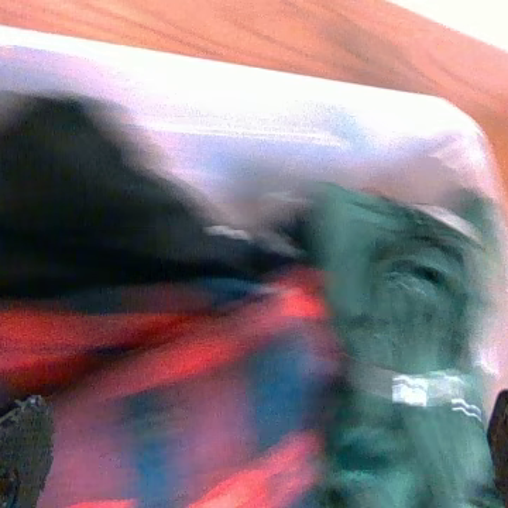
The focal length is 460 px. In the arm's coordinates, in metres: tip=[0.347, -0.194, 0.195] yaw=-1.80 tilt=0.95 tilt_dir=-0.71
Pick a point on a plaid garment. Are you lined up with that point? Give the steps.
Plaid garment: at (186, 383)
Going straight down, the gripper lands at: (122, 417)
Offset right in the picture ≈ 0.024 m
Offset up in the picture ≈ 0.014 m
Picture right, in the arm's axes = (cos(yaw), sin(yaw)) = (cos(-1.80), sin(-1.80)) = (-0.227, -0.974)
Picture up, in the arm's axes = (-sin(yaw), cos(yaw)) = (0.974, -0.227)
Move = offset right * picture right + offset up * picture up = 0.024 * (-0.227, -0.974) + 0.014 * (0.974, -0.227) = (0.008, -0.027) m
Goal = tip + move = (0.347, -0.194) + (0.008, -0.027) = (0.355, -0.221) m
Length of the move = sqrt(0.008^2 + (-0.027)^2) = 0.028 m
Lined up (within 0.02 m)? 0.028 >= 0.02, so no
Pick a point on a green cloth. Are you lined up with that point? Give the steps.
Green cloth: at (408, 268)
Going straight down, the gripper lands at: (122, 417)
Offset right in the picture ≈ 0.129 m
Offset up in the picture ≈ 0.073 m
Picture right, in the arm's axes = (cos(yaw), sin(yaw)) = (cos(-1.80), sin(-1.80)) = (-0.227, -0.974)
Picture up, in the arm's axes = (-sin(yaw), cos(yaw)) = (0.974, -0.227)
Move = offset right * picture right + offset up * picture up = 0.129 * (-0.227, -0.974) + 0.073 * (0.974, -0.227) = (0.042, -0.142) m
Goal = tip + move = (0.347, -0.194) + (0.042, -0.142) = (0.389, -0.336) m
Length of the move = sqrt(0.042^2 + (-0.142)^2) = 0.148 m
Lined up (within 0.02 m)? 0.148 >= 0.02, so no
